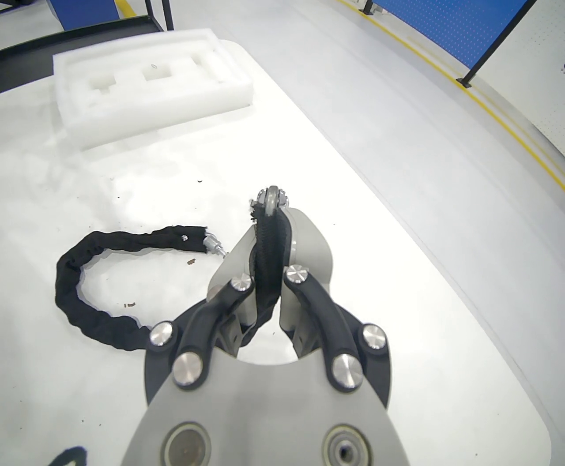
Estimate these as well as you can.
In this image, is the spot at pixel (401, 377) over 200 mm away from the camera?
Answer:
Yes
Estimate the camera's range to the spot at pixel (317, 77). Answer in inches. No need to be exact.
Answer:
Approx. 59 in
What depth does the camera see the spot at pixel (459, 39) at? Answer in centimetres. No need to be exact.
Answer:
Approx. 166 cm
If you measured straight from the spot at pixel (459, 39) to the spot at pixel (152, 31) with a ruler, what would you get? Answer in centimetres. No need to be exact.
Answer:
Approx. 251 cm
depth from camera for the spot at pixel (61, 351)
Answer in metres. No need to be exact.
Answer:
Approx. 0.21 m
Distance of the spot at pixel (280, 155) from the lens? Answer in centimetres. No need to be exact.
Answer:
Approx. 36 cm
